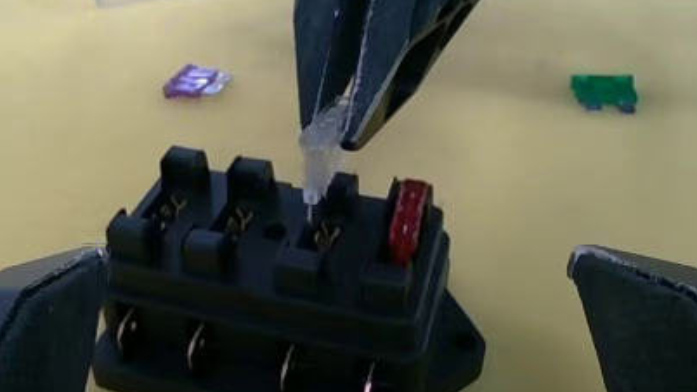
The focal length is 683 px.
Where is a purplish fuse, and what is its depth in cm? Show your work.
Position in the image: (193, 82)
Edge pixels: (167, 81), (229, 81)
Size in the image = 229 − 167 = 62 px
Actual size ≈ 2.2 cm
Depth = focal length × actual size / size in the image = 683 × 2.2 / 62 = 24.2 cm
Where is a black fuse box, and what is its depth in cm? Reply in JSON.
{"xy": [287, 306], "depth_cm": 12.3}
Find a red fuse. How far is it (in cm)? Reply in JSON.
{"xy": [409, 217], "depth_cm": 12.2}
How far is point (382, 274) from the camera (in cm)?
11.6
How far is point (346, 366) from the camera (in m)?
0.125
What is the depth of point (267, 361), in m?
0.131
